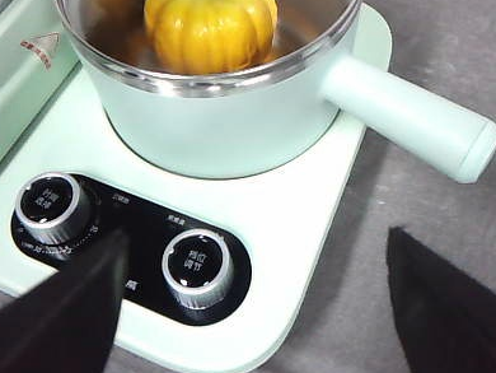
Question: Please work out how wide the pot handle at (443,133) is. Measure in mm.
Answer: ~29 mm

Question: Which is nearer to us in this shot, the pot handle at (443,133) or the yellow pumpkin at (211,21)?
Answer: the pot handle

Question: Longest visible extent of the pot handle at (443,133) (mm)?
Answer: ~83 mm

